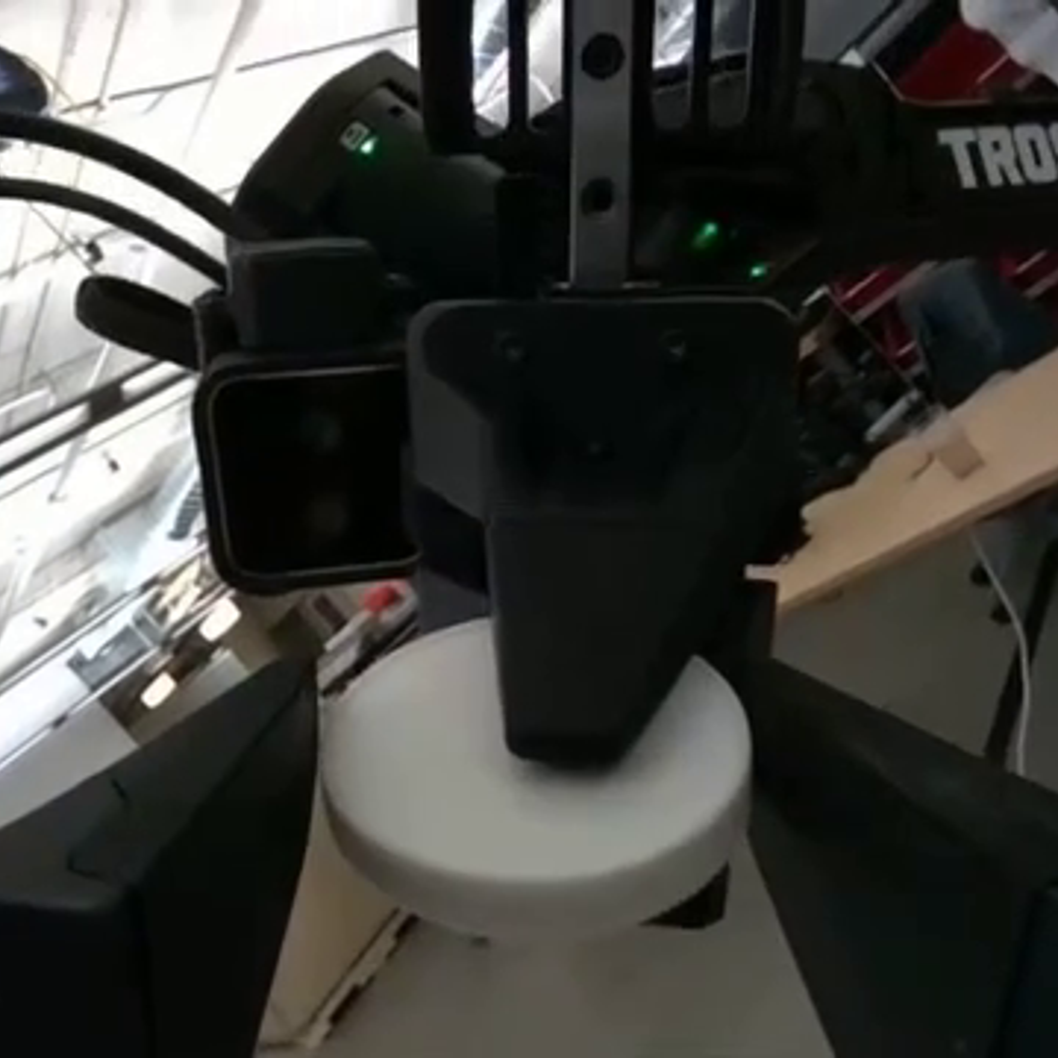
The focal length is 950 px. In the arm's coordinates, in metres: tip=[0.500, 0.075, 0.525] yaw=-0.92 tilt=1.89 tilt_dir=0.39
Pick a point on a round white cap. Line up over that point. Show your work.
Round white cap: pixel (521, 850)
Going straight down, the gripper lands at: (540, 703)
Offset right in the picture ≈ -0.010 m
Offset up in the picture ≈ -0.021 m
Picture right, in the arm's axes = (cos(yaw), sin(yaw)) = (cos(-0.92), sin(-0.92)) = (0.606, -0.796)
Picture up, in the arm's axes = (-sin(yaw), cos(yaw)) = (0.796, 0.606)
Move = offset right · picture right + offset up · picture up = -0.010 · (0.606, -0.796) + (-0.021) · (0.796, 0.606) = (-0.023, -0.005) m
Goal = tip + move = (0.500, 0.075) + (-0.023, -0.005) = (0.477, 0.070) m
Length of the move = √((-0.023)² + (-0.005)²) = 0.024 m
Lined up to begin with (within 0.02 m)? 0.024 ≥ 0.02, so no
